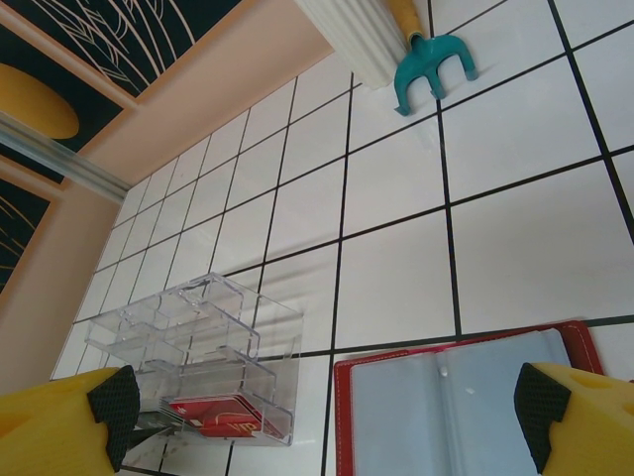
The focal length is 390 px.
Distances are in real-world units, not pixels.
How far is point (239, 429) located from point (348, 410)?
9.6 centimetres

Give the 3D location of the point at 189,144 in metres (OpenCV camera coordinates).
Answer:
(-0.235, -0.181, 0.723)

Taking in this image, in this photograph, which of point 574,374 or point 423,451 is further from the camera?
point 423,451

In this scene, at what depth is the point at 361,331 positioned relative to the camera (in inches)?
11.52

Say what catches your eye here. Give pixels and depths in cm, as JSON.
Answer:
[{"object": "open card holder", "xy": [451, 407], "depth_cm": 22.0}]

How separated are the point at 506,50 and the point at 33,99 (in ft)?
2.551

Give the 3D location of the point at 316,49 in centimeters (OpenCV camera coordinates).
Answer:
(0.0, -26.5, 53.5)

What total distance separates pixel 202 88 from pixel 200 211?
21.7 centimetres

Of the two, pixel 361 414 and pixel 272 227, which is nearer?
pixel 361 414

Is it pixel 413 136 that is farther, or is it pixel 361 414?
pixel 413 136

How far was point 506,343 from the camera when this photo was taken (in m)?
0.219

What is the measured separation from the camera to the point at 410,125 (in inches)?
14.04

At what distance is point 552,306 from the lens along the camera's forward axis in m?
0.216

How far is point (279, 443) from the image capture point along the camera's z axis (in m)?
0.290

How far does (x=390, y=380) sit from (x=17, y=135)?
2.831 feet

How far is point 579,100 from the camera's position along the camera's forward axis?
0.854 feet

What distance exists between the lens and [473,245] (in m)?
0.264

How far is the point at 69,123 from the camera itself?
745mm
